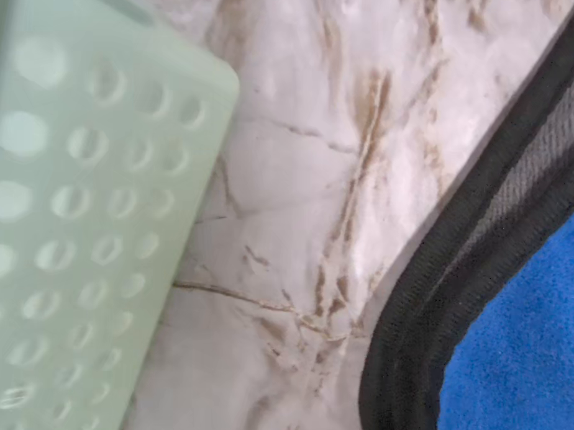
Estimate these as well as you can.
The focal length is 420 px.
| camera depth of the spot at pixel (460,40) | 4.8 inches |
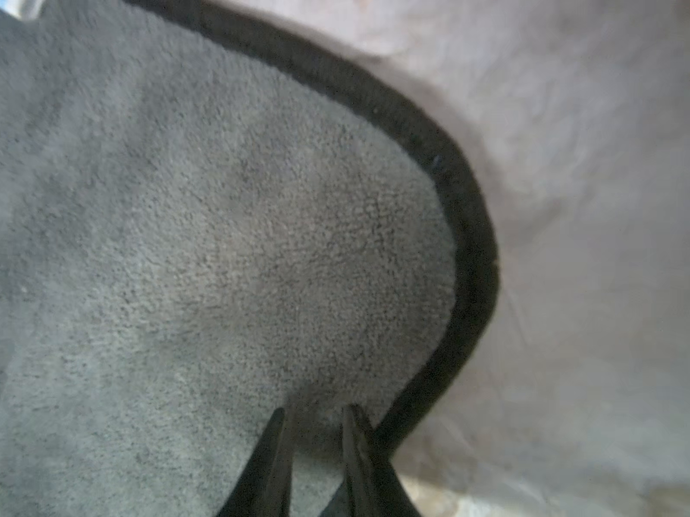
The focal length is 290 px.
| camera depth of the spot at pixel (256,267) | 3.6 inches |
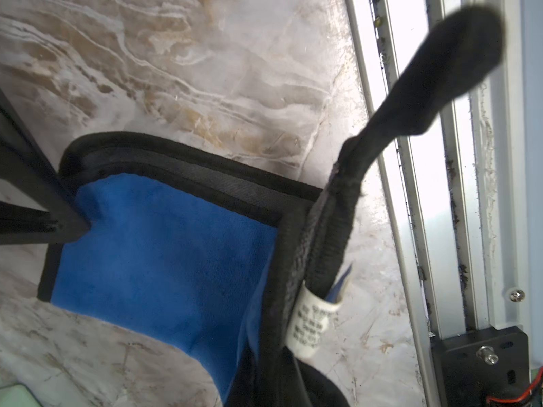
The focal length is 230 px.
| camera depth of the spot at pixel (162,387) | 8.4 inches |
